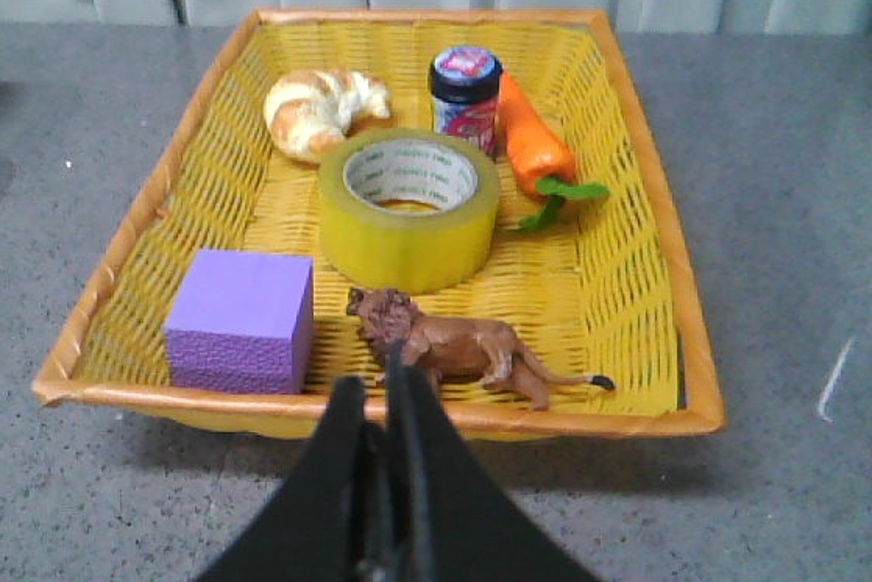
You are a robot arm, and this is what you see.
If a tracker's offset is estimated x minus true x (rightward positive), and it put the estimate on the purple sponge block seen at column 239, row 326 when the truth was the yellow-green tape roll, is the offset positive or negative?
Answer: negative
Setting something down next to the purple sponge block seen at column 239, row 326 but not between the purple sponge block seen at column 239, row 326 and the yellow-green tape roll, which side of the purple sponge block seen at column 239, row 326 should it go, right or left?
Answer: left
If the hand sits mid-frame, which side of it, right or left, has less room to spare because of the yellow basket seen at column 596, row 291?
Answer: right
